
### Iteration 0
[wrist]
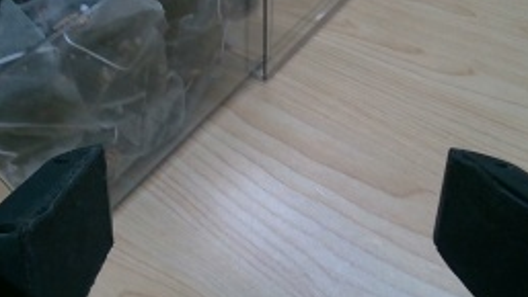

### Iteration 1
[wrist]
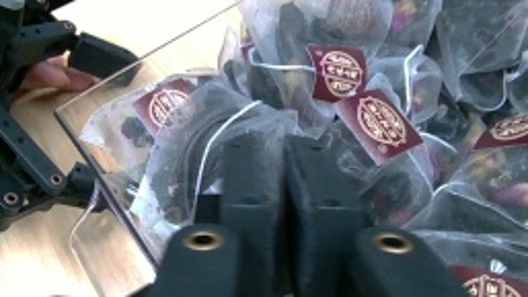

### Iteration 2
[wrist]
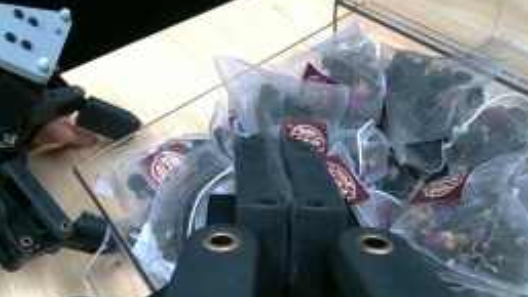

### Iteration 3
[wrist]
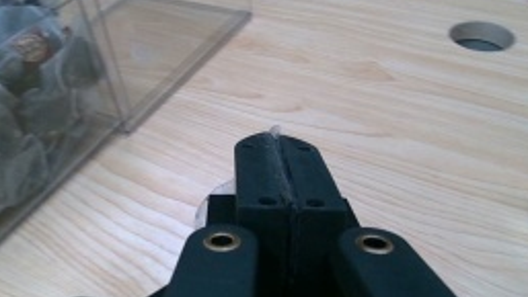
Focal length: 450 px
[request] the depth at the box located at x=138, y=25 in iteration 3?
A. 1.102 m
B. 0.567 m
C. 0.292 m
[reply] C
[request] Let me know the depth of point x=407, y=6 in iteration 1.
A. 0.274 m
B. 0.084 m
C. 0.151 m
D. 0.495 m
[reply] C
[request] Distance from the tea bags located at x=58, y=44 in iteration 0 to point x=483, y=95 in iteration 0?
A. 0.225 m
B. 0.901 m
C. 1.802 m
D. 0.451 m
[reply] A
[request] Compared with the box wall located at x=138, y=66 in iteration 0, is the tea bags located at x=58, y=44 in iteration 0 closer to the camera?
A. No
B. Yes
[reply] B
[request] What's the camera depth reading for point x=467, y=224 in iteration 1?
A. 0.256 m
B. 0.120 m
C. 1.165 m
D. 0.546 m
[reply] B
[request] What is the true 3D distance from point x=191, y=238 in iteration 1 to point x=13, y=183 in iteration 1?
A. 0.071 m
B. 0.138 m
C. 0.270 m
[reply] B
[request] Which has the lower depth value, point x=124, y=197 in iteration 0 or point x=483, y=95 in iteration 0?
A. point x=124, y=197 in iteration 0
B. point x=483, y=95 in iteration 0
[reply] A
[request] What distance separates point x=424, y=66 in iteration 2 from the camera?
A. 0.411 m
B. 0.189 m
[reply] B
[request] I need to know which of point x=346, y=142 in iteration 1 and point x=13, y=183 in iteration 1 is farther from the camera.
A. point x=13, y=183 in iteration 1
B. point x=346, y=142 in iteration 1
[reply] A
